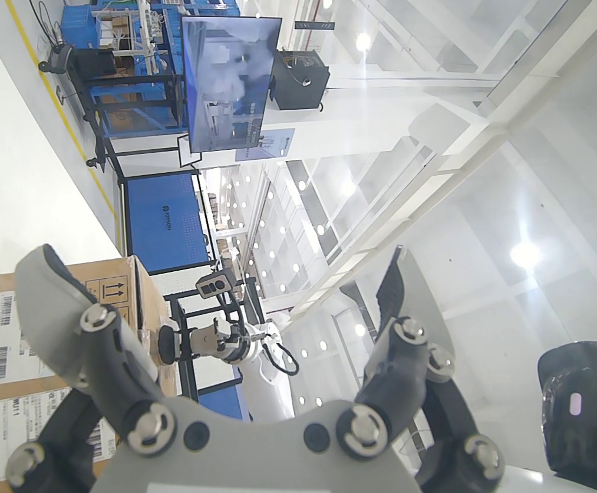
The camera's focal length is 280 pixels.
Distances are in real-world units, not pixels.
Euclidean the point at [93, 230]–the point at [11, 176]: 33.7 cm
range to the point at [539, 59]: 403.1 cm
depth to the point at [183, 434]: 5.4 cm
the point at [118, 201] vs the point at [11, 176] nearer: the point at [11, 176]
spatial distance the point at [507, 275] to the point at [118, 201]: 621.1 cm
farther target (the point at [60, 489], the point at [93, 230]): the point at [93, 230]
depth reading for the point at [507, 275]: 509.1 cm
